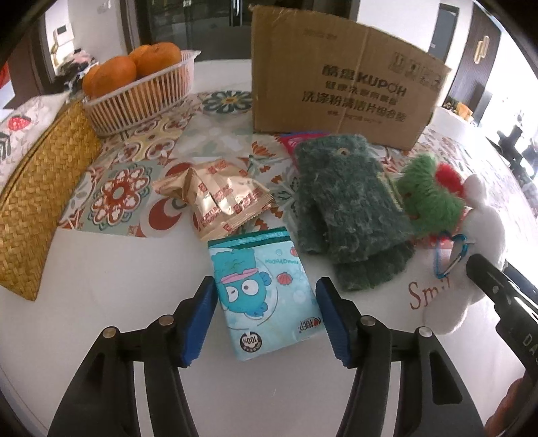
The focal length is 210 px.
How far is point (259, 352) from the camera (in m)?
0.09
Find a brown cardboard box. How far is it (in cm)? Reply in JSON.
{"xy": [336, 77], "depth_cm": 15.8}
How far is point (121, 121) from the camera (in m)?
0.22
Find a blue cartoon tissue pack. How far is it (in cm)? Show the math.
Position in the image: (262, 296)
Opposite edges: (220, 303), (307, 276)
Apparent size = sqrt((307 - 220)^2 + (303 - 276)^2) = 91 px
Physical size ≈ 5.0 cm
Distance from the camera = focal length * physical size / apparent size = 210 * 5.0 / 91 = 11.5 cm
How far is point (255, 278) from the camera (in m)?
0.11
